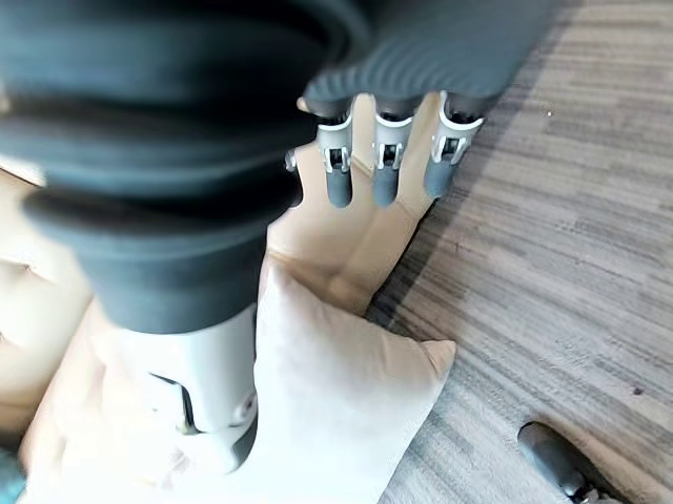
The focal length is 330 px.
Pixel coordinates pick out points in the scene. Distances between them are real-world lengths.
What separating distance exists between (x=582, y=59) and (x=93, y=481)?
3.957ft

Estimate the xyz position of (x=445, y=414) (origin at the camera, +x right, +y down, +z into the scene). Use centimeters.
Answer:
(23.8, 28.2, 64.0)

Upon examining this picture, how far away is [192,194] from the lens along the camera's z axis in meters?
0.051

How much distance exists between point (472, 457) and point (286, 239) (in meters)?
0.513

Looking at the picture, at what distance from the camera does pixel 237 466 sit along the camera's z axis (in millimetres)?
109

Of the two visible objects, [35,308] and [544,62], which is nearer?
[544,62]

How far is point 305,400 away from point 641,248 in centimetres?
58.2

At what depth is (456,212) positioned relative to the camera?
722 mm

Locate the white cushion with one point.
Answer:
(337,410)

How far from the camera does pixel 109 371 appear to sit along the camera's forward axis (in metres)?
0.662

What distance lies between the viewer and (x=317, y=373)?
464 mm

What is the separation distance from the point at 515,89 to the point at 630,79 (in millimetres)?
192

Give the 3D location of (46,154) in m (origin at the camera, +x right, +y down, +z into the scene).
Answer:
(-0.038, -0.016, 0.046)

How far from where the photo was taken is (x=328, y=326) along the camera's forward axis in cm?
48.1

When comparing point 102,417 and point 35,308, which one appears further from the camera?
point 35,308

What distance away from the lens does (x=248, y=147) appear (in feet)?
0.170

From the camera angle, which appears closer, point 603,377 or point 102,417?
point 603,377

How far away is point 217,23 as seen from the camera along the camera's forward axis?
0.039 meters
